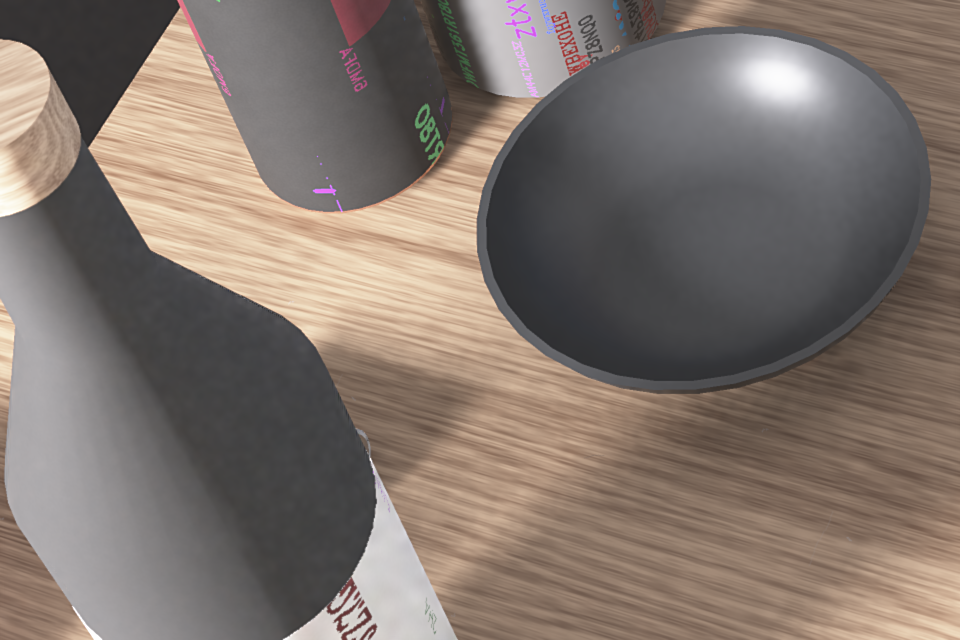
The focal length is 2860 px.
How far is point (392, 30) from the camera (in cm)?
85.7
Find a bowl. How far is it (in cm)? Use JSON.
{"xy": [703, 209], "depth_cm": 86.6}
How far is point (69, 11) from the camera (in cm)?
120.8
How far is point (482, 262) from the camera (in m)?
0.839
